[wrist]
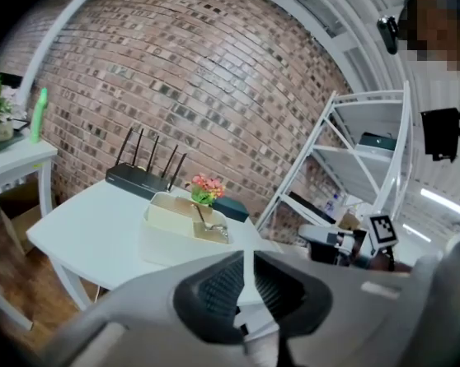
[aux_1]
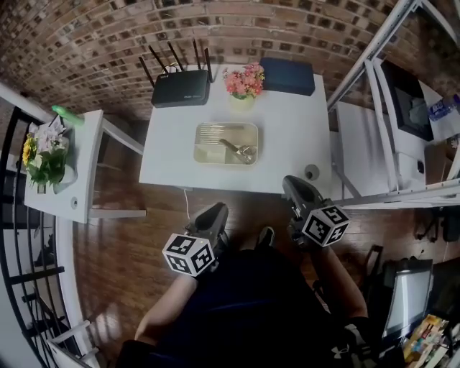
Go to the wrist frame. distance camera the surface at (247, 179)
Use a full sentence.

The surface at (247, 179) lies at roughly 0.800 metres from the camera.

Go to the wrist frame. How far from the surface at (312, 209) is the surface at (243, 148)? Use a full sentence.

The estimated distance from the surface at (312, 209) to the surface at (243, 148) is 0.564 metres.

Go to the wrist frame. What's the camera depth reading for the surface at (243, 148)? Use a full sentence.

As far as I can tell, the surface at (243, 148) is 0.731 metres from the camera.

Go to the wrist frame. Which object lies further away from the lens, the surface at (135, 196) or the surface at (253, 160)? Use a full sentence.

Of the surface at (135, 196) and the surface at (253, 160), the one with the larger depth is the surface at (253, 160).

